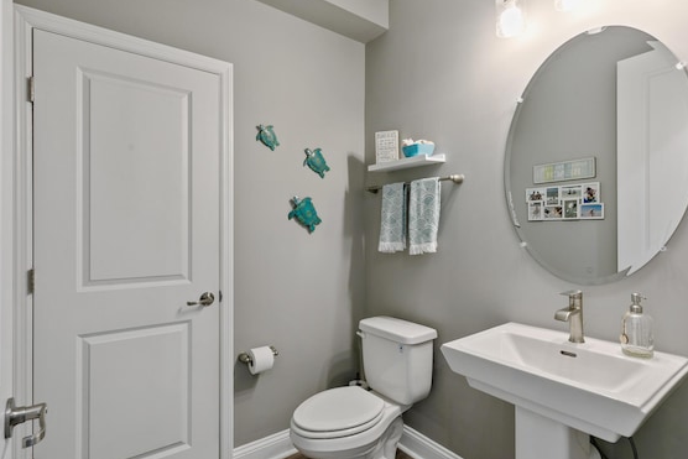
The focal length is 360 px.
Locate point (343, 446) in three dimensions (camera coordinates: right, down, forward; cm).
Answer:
(0, 91, 151)

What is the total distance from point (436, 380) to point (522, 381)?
0.88 m

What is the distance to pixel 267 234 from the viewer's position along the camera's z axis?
6.65 feet

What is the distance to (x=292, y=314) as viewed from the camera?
2.12 meters

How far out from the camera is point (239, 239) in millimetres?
1927

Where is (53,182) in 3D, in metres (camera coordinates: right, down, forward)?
(-1.17, -0.19, 1.44)

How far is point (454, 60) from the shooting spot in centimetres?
193

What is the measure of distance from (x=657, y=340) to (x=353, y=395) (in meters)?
1.27

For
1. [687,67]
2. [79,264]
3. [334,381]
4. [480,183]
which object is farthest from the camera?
[334,381]

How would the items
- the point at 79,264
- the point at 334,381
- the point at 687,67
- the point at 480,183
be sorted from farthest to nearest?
the point at 334,381 > the point at 480,183 > the point at 79,264 > the point at 687,67

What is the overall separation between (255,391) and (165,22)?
194 centimetres

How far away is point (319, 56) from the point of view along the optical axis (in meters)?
2.26

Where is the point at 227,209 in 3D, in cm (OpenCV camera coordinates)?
(-60, -10, 185)

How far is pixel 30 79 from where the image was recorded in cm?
139

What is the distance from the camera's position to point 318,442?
59.0 inches

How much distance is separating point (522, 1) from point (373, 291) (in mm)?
1706

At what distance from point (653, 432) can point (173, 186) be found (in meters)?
2.14

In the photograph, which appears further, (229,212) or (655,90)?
(229,212)

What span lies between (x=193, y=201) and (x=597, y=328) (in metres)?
1.82

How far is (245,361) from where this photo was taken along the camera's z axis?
192 cm

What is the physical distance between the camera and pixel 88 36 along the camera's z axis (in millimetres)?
1505

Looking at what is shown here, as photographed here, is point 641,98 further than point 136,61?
No

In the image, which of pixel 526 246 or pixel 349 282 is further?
pixel 349 282
